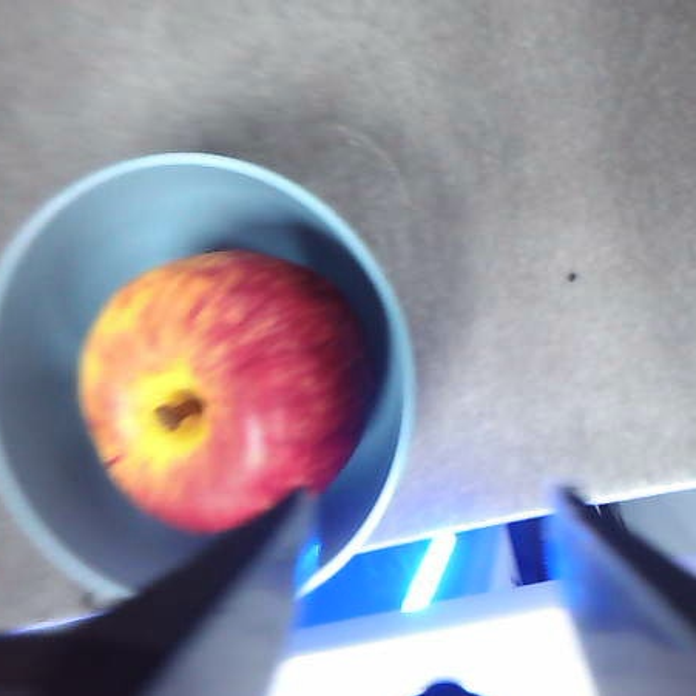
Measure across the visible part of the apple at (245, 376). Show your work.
Real size ≈ 7.7 cm
Endpoints: (91, 438), (361, 330)
Apparent size = √((361 − 91)² + (438 − 330)²) = 291 px
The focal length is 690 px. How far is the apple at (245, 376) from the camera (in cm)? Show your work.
Depth = focal length × real size / apparent size = 690 × 7.7 / 291 = 18.3 cm
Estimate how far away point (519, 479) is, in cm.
22.9
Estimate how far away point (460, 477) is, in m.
0.23
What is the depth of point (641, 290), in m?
0.22
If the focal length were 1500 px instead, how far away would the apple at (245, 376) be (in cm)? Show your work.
Depth = focal length × real size / apparent size = 1500 × 7.7 / 291 = 39.7 cm
